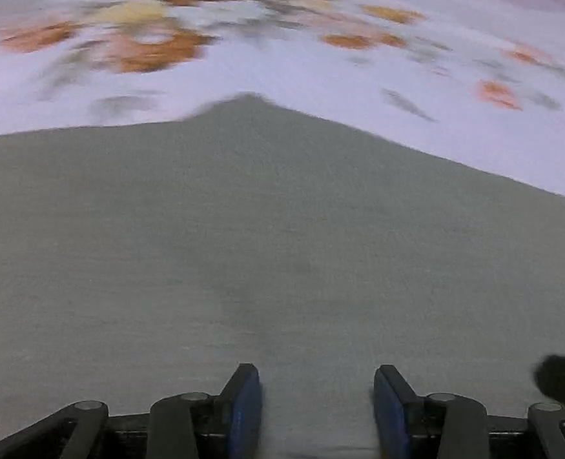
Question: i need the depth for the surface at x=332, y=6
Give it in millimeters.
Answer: 636

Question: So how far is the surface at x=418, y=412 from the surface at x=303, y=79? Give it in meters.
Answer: 0.36

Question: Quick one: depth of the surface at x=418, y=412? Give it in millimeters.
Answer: 103

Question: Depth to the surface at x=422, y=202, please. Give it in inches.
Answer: 11

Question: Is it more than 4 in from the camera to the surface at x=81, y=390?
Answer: Yes.

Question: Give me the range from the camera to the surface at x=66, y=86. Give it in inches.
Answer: 15

